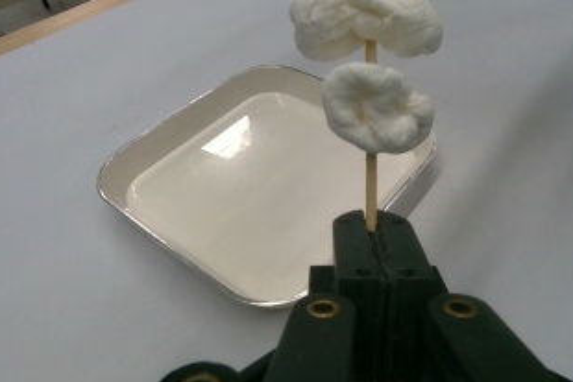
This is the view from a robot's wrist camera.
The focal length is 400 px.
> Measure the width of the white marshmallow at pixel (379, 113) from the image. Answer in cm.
2.7 centimetres.
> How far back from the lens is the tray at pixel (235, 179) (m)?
0.237 metres.
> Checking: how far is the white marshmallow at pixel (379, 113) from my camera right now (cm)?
9.9 centimetres.
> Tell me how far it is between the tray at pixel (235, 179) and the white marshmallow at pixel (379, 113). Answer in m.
0.153 metres.
